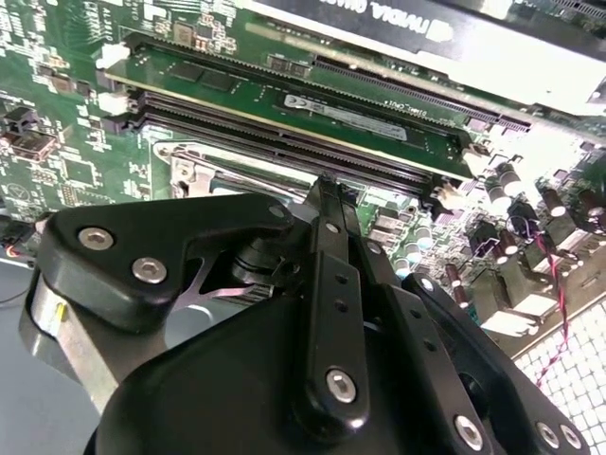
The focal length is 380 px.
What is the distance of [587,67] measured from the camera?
0.07m

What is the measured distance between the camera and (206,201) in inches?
3.89

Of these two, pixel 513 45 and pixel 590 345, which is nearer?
pixel 513 45

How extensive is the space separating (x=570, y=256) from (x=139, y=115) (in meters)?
0.21

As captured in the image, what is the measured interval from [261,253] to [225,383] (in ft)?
0.16

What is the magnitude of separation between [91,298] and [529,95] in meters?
0.10

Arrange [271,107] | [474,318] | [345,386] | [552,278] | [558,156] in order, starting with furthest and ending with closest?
[474,318]
[552,278]
[558,156]
[271,107]
[345,386]

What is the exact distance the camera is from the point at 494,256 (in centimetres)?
19.3

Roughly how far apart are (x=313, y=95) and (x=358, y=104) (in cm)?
1.8

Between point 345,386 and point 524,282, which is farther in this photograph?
point 524,282

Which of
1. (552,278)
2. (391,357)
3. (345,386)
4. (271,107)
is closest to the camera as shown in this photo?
(345,386)

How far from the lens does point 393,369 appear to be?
81 millimetres

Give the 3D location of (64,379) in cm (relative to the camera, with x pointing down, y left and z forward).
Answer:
(8.7, 13.4, 21.1)

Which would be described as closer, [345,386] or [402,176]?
[345,386]

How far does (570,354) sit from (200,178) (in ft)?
0.64

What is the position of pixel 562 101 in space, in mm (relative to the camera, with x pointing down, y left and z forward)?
(-25, -54, 77)

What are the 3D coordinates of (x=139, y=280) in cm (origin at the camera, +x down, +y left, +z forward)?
(1.0, 3.0, 6.8)

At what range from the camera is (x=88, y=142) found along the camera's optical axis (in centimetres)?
18.4

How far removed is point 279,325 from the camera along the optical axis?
0.08 m

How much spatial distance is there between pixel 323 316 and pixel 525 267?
0.540ft

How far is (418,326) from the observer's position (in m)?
0.09

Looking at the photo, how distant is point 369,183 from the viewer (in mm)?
176

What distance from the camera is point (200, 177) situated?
0.597ft
